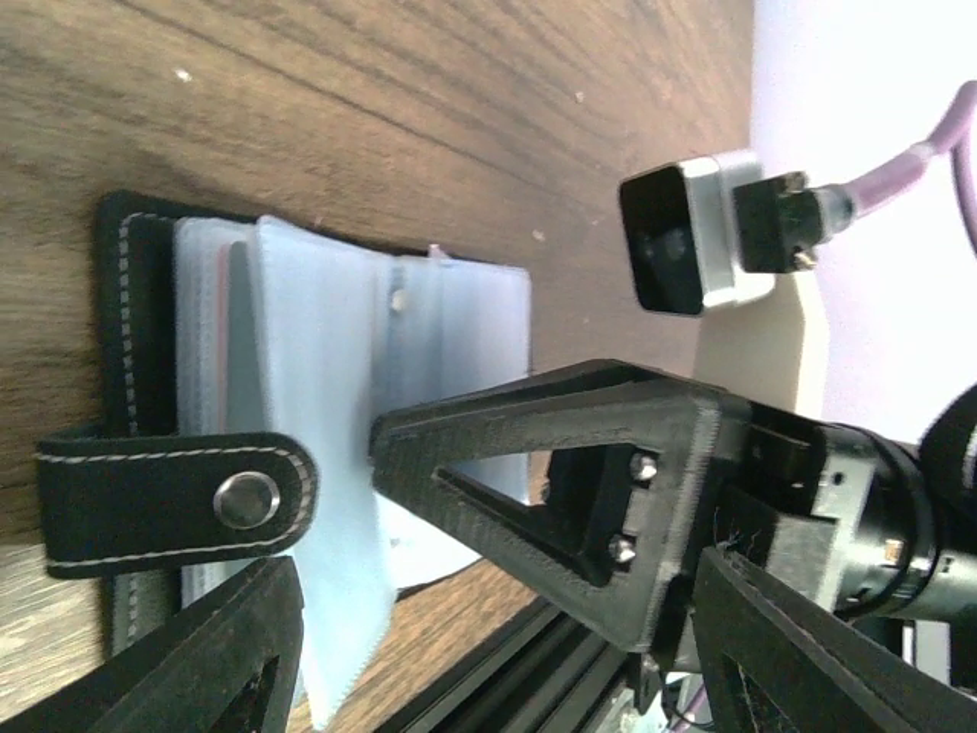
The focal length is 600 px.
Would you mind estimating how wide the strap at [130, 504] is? 2.1 cm
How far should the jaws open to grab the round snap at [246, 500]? 1.0 cm
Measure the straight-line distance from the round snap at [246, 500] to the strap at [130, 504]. 1.7 cm
